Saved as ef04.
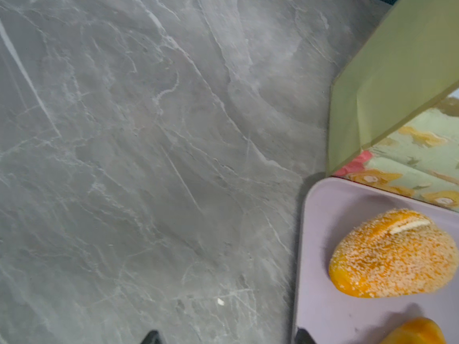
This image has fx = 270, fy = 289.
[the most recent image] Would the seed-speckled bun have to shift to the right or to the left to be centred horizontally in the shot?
Left.
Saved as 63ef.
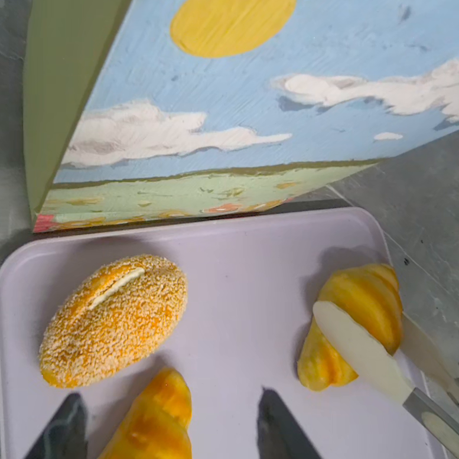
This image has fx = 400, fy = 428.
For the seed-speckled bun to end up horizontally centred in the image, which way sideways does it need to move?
Right.
